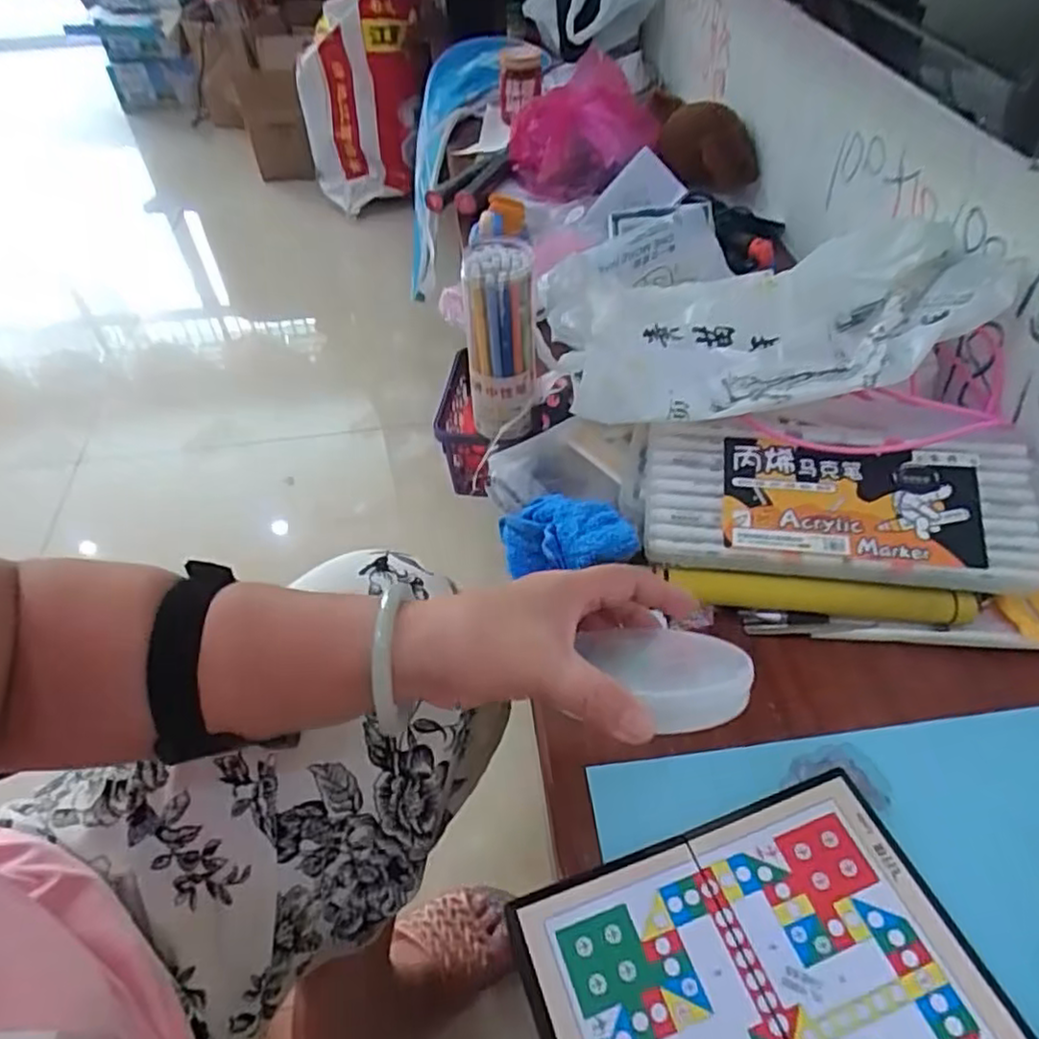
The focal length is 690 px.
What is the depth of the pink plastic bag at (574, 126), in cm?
91.9
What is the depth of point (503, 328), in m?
0.564
